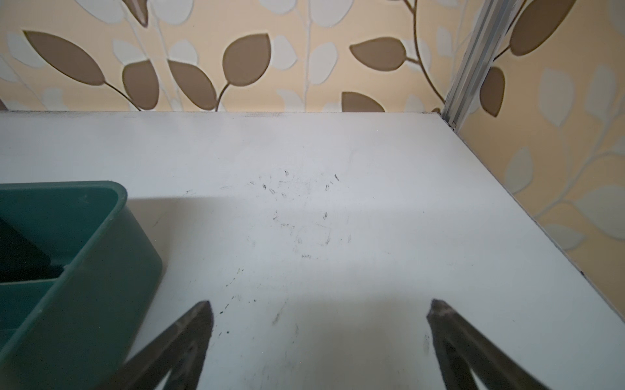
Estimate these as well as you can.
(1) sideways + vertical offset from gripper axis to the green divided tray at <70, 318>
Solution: left by 13.2cm; down by 2.3cm
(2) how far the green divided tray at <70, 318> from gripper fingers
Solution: about 13.5cm
